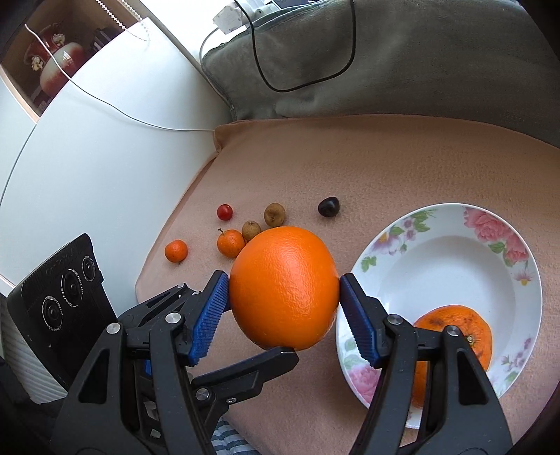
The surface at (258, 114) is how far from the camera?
0.416 m
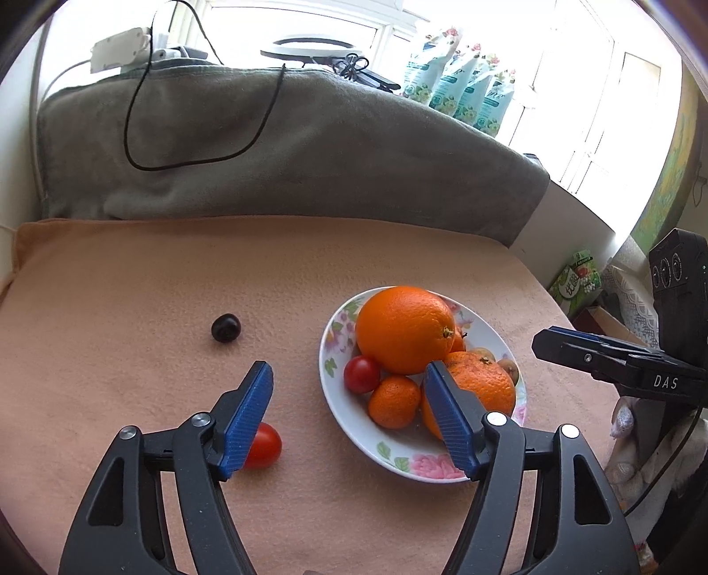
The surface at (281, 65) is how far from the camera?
0.221 m
